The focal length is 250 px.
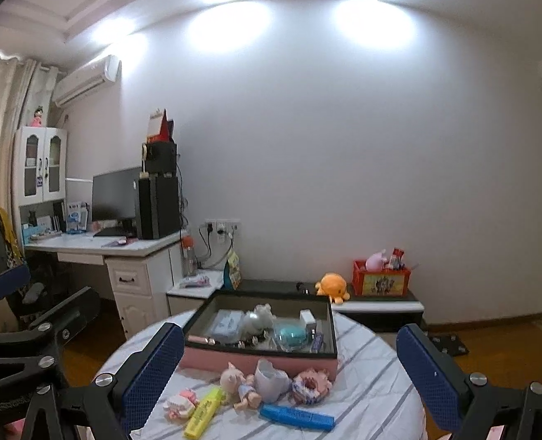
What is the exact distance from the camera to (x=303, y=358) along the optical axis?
0.346 metres

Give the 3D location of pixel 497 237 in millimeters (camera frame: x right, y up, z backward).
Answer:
(1709, -64, -1361)

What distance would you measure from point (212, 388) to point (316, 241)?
1.315m

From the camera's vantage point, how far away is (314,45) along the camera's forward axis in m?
1.429

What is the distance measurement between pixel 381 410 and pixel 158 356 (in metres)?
0.344

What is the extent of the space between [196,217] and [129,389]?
168.8cm

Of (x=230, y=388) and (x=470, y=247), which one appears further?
(x=470, y=247)

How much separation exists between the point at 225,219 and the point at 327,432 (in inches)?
58.56

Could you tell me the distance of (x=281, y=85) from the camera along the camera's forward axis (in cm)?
149.9

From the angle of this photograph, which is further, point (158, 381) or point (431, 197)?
point (431, 197)

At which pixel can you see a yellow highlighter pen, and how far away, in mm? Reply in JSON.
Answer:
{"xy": [204, 412], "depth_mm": 262}

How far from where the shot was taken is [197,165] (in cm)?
163.9

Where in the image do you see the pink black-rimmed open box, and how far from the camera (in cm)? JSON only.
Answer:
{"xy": [240, 360], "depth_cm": 36.0}

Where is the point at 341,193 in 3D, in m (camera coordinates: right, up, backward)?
(0.428, 0.171, -1.525)

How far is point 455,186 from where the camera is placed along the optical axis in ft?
4.574

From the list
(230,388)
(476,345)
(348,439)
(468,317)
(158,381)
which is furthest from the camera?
(468,317)

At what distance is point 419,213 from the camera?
4.787 ft

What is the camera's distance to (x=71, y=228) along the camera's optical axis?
180.5 centimetres

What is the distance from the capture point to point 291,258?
1.616 meters
